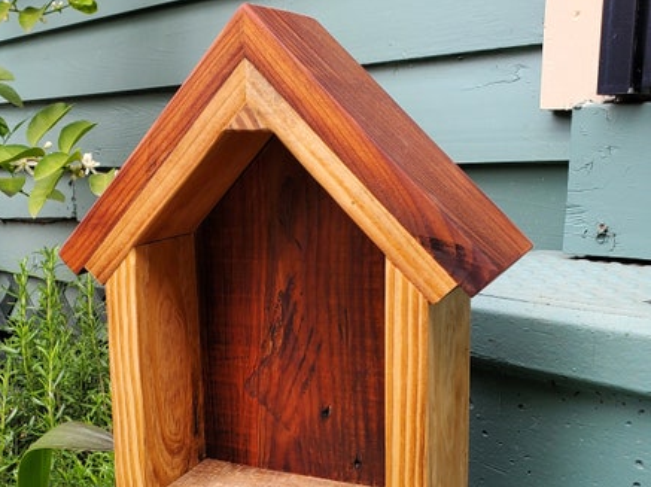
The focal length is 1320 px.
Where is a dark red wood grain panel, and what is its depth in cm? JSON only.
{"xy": [292, 328], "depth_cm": 84.3}
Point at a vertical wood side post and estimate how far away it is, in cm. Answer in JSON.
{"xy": [425, 425], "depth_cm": 71.9}
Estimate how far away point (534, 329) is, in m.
0.85
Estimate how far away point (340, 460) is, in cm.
84.5
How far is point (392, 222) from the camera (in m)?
0.69
